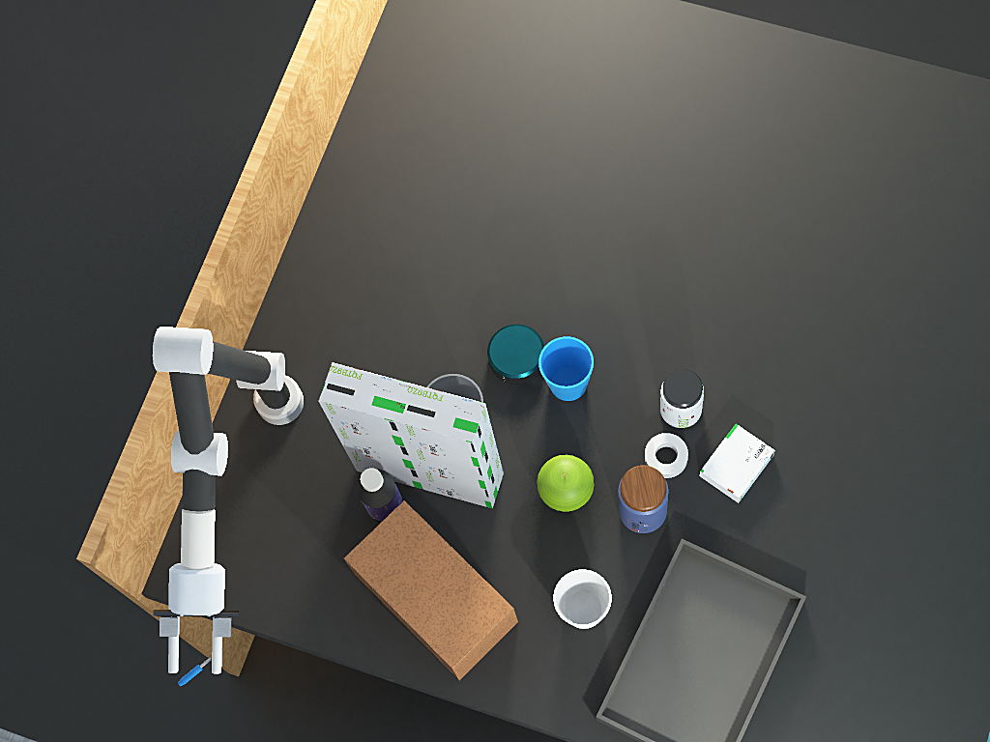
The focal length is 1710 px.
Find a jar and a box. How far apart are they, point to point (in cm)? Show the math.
Jar: at (643, 499), depth ≈ 232.4 cm
Box: at (431, 589), depth ≈ 233.5 cm
Difference across the image ≈ 31.4 cm
Depth difference = 233.5 - 232.4 = 1.1 cm
Distance = sqrt(difference across the image^2 + depth difference^2) = sqrt(31.4^2 + 1.1^2) = 31.4 cm
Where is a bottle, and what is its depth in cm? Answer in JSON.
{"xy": [378, 493], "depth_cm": 236.1}
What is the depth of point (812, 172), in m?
2.607
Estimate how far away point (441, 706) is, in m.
3.041
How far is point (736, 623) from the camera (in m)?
2.383
